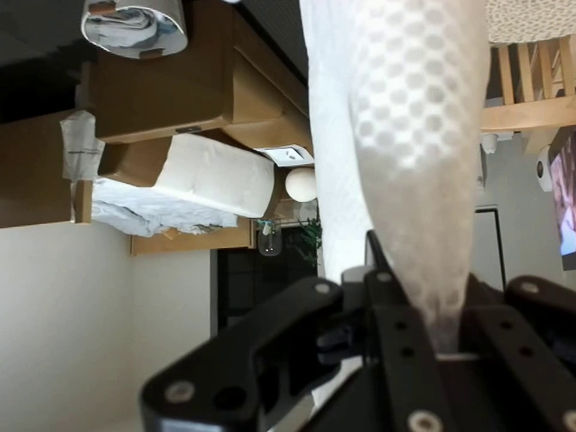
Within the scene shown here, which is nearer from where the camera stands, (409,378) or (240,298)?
(409,378)

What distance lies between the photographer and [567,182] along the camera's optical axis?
2414 mm

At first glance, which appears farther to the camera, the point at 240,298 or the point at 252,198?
the point at 240,298

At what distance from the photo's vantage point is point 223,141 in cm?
277.4

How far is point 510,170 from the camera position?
13.335ft

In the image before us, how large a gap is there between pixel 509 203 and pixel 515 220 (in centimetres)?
17.5

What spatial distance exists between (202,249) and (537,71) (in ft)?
12.918

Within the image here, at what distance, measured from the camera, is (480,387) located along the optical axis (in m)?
0.085

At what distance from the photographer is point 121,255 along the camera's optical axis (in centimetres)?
451.0

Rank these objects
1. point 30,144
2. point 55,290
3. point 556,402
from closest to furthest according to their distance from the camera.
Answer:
point 556,402
point 30,144
point 55,290

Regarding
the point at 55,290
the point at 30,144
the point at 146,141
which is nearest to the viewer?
the point at 146,141

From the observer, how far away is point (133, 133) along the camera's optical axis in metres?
2.083

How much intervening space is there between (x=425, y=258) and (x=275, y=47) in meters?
2.455

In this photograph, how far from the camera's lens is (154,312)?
462.6cm

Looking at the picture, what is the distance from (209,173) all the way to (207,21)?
34.24 inches

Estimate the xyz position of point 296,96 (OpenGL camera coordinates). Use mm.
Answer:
(55, 724, -2663)

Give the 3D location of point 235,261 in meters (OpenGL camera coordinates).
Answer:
(-0.559, -0.495, -4.788)

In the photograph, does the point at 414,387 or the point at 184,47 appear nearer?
the point at 414,387

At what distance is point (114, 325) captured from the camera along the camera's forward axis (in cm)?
435.8

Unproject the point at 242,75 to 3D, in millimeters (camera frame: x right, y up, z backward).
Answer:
(-215, 665, -2109)

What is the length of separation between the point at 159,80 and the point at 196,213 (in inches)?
68.68

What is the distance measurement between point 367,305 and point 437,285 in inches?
0.99

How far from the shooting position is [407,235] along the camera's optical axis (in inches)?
5.03
